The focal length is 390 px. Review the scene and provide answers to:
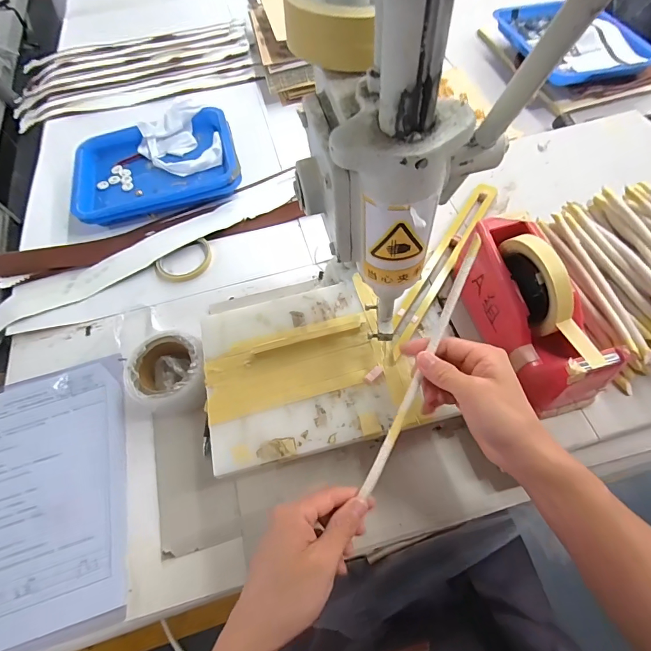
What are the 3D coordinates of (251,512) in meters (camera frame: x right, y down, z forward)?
(-0.083, 0.209, 0.431)

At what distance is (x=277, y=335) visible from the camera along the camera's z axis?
470 mm

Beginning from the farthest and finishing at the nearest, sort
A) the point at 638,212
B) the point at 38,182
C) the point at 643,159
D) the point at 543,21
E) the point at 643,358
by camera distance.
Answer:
the point at 543,21
the point at 38,182
the point at 643,159
the point at 638,212
the point at 643,358

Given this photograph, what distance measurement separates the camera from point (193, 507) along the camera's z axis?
1.438 ft

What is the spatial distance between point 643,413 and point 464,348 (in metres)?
0.209

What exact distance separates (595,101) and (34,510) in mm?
1070

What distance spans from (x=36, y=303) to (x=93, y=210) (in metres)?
0.180

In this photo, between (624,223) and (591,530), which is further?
(624,223)

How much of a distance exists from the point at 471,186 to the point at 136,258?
20.68 inches

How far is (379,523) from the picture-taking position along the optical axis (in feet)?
1.364

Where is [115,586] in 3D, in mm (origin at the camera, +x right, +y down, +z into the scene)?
(-219, 273, 403)

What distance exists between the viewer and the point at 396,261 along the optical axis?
0.298 metres

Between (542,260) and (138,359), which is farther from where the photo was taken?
(138,359)

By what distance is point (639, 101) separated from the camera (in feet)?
2.245

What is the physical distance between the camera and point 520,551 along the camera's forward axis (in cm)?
57.1

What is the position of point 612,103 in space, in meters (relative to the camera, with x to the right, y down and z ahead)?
(0.523, -0.404, 0.703)

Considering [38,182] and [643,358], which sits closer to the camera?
[643,358]

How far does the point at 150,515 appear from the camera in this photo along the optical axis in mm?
437

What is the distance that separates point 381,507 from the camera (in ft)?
1.399

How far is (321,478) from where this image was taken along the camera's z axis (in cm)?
44.3

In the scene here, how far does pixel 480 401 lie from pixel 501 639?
1.070ft

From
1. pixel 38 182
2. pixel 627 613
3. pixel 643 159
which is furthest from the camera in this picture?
pixel 38 182

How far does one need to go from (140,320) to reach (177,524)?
0.278 meters
